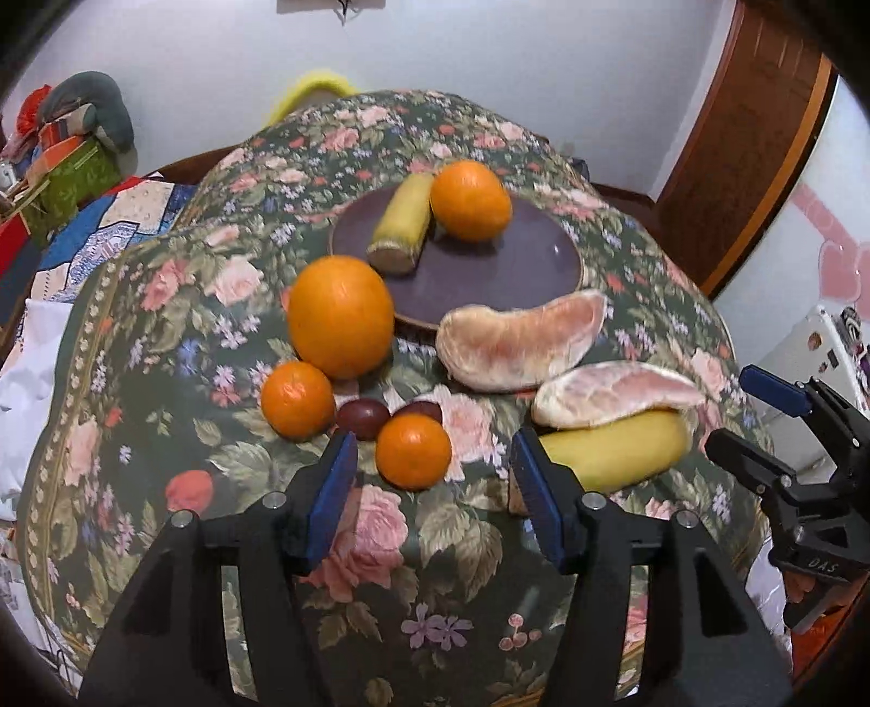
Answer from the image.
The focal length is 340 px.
Would a 60 millimetres slot accommodate the small orange fruit near (x=412, y=452) widthwise?
yes
The dark purple plate near (x=533, y=264) or the small orange fruit near (x=412, y=452), which one's closer?
the small orange fruit
Can you estimate how far the small orange fruit near (x=412, y=452) is from the dark purple plate near (x=533, y=264) (mm)?
185 millimetres
